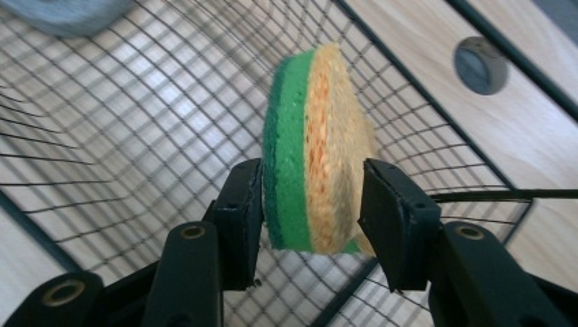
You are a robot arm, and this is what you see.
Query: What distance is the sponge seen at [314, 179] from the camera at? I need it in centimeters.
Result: 9 cm or so.
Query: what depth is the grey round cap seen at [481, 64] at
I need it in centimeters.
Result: It's roughly 24 cm from the lens.
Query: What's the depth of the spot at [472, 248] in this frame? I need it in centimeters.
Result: Its depth is about 6 cm.
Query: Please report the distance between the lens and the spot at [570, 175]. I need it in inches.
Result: Approximately 9 in.
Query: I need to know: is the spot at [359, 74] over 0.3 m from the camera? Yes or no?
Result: no
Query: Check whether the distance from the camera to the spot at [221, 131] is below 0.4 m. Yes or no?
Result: yes
